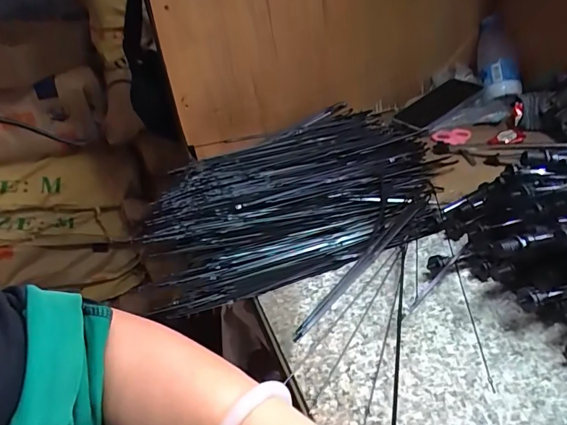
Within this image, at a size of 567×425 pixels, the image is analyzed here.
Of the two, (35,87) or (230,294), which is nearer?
(230,294)

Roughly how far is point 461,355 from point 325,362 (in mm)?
111

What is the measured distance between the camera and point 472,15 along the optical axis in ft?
2.967

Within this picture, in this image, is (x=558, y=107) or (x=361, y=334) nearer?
(x=361, y=334)

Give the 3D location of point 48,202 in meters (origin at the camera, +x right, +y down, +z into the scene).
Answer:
(-0.634, -0.028, 1.124)

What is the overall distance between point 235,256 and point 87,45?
95.3 cm

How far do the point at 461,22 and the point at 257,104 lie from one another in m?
0.568

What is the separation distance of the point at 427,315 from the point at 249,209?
0.231 metres

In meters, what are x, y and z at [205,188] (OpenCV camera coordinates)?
(-0.104, -0.032, 0.557)

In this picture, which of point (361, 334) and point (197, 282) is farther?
point (197, 282)

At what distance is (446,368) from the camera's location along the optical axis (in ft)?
1.093

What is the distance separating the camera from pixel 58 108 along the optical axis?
0.991m

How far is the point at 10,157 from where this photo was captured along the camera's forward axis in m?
1.026

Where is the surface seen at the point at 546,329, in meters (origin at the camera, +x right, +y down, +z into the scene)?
(0.222, 0.099, 0.353)

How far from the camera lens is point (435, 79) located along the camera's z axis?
0.818 metres

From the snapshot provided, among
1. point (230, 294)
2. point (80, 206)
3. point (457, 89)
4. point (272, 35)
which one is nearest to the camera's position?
point (230, 294)

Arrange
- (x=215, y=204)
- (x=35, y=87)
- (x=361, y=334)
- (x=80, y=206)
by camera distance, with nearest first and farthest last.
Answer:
(x=361, y=334), (x=215, y=204), (x=35, y=87), (x=80, y=206)

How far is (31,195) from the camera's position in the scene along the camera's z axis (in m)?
1.089

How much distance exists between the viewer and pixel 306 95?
1096 mm

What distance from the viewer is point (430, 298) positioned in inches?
15.43

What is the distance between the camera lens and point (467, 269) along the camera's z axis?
16.37 inches

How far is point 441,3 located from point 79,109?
0.844m

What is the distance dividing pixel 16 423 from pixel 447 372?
0.967ft
